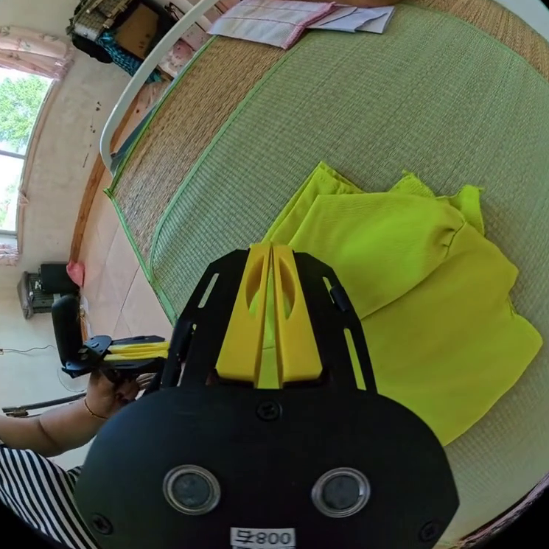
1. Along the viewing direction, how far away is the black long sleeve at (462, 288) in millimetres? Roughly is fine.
I can't spot any black long sleeve.
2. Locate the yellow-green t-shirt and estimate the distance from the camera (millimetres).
(421, 305), 191 mm
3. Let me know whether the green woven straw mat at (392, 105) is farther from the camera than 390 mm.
no
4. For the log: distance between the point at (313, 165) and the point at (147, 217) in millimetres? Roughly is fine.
402 mm
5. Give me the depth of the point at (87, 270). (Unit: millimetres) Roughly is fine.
2394 mm
